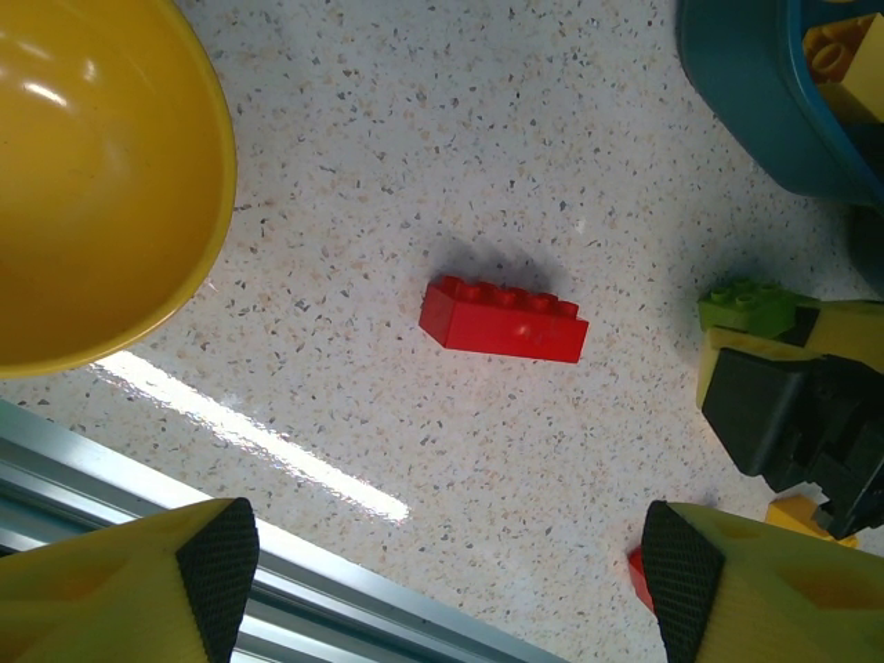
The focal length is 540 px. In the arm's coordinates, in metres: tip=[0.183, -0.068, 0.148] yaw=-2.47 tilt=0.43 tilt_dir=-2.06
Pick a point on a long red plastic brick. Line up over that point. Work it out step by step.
Long red plastic brick: at (489, 318)
Going straight down, the gripper lands at: (315, 320)
Offset right in the picture ≈ 0.062 m
Offset up in the picture ≈ 0.003 m
Picture right, in the arm's axes = (cos(yaw), sin(yaw)) = (cos(-2.47), sin(-2.47)) = (-0.783, -0.622)
Picture up, in the arm's axes = (-sin(yaw), cos(yaw)) = (0.622, -0.783)
Move = offset right · picture right + offset up · picture up = 0.062 · (-0.783, -0.622) + 0.003 · (0.622, -0.783) = (-0.047, -0.041) m
Goal = tip + move = (0.183, -0.068) + (-0.047, -0.041) = (0.136, -0.109) m
Distance to move = √((-0.047)² + (-0.041)²) = 0.062 m
Lined up to begin with (within 0.02 m)? 0.062 ≥ 0.02, so no
